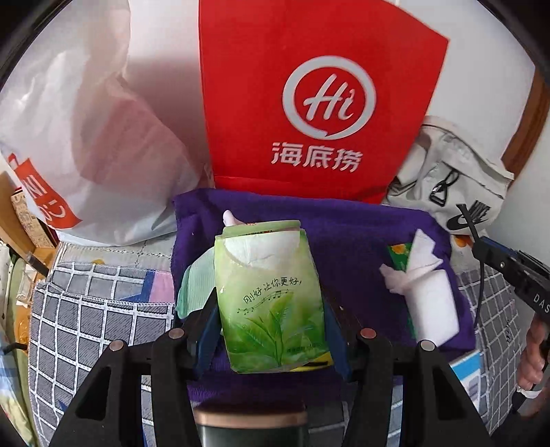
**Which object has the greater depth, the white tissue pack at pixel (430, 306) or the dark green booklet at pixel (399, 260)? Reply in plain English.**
Looks like the dark green booklet.

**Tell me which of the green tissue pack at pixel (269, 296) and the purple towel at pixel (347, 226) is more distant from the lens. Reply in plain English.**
The purple towel, I'd say.

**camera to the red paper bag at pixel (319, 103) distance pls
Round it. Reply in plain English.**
It's about 6 inches away.

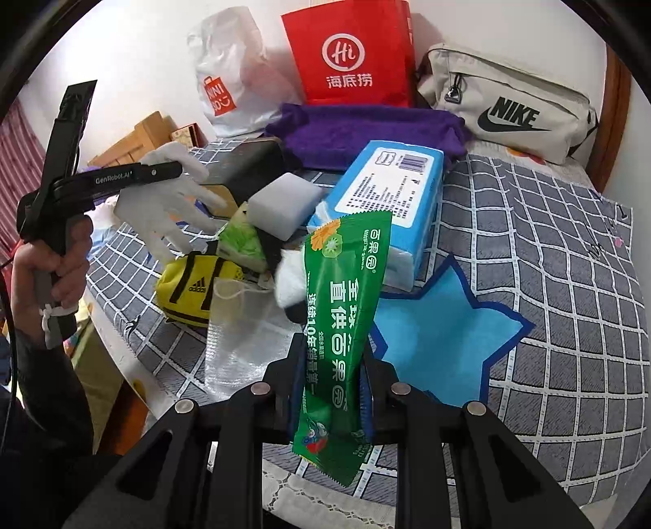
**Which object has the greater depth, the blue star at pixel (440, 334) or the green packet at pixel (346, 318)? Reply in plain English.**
Looks like the blue star.

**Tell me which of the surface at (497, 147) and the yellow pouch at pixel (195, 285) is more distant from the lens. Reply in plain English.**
The surface at (497, 147), I'd say.

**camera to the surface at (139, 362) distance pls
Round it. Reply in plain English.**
It's about 8 inches away.

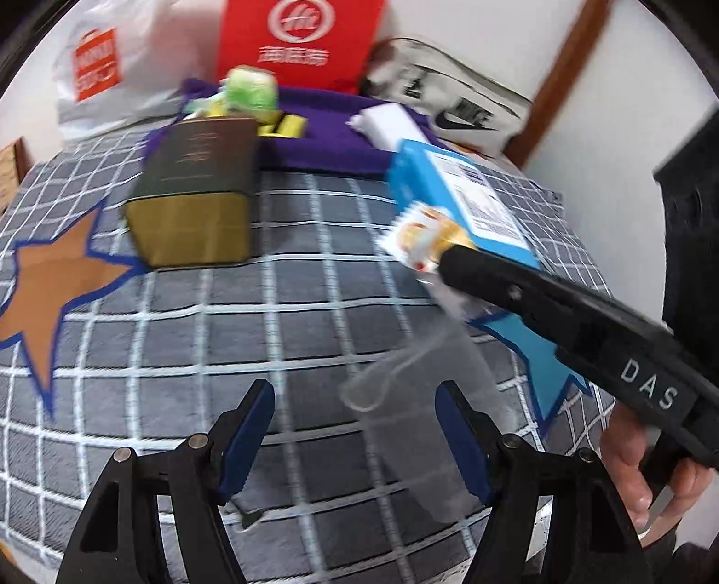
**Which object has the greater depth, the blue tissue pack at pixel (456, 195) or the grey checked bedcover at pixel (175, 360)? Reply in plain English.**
Looks like the blue tissue pack.

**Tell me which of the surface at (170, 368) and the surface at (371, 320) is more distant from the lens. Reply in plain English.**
The surface at (371, 320), I'd say.

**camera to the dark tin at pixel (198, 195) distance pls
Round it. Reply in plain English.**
It's about 5 inches away.

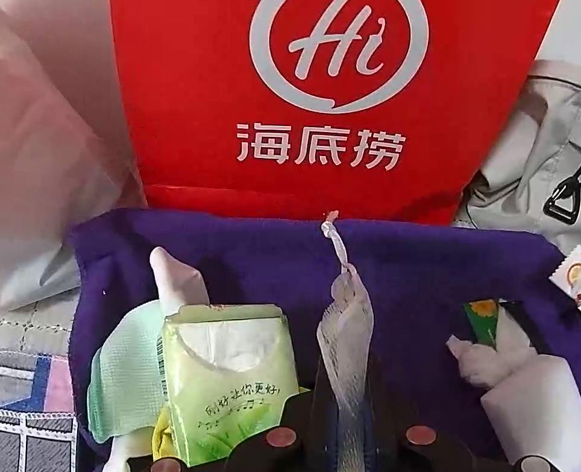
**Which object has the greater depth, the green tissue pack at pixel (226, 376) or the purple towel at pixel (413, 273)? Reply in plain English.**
Looks like the purple towel.

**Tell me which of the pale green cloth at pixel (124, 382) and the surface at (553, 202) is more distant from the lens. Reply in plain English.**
The surface at (553, 202), I'd say.

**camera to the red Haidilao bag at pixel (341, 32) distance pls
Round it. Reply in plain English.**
It's about 6 inches away.

